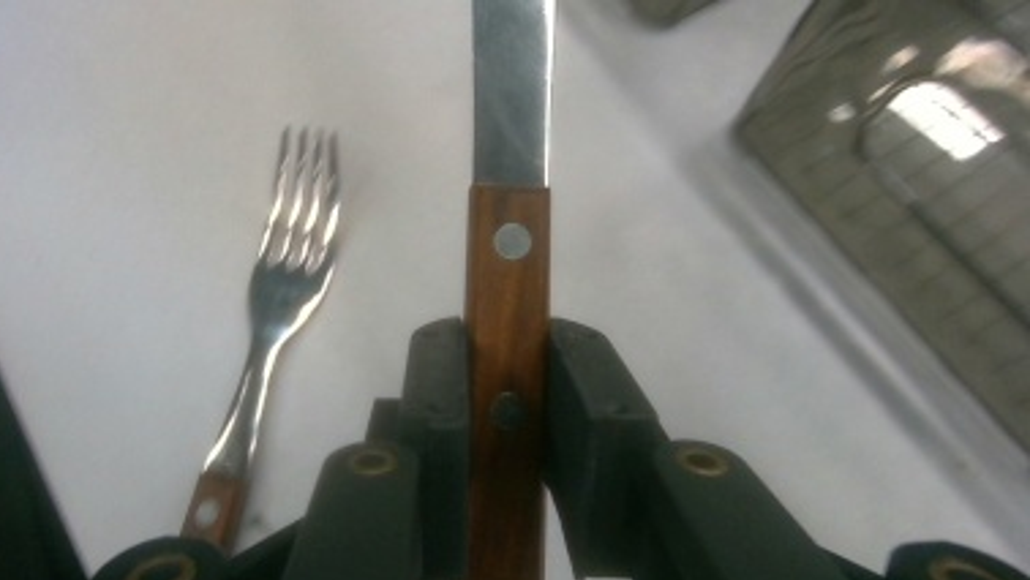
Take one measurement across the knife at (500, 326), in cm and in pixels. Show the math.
Actual span ≈ 1.2 cm
Edges: (465, 325), (550, 328)
Span in the image = sqrt((550 - 465)^2 + (328 - 325)^2) = 85 px
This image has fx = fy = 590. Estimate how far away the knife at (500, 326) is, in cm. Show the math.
Depth = focal length * actual span / span in the image = 590 * 1.2 / 85 = 8.3 cm
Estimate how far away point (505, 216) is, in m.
0.09
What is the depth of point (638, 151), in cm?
20.2
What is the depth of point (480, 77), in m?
0.09
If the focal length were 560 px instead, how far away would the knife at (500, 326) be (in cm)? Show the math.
Depth = focal length * actual span / span in the image = 560 * 1.2 / 85 = 7.9 cm
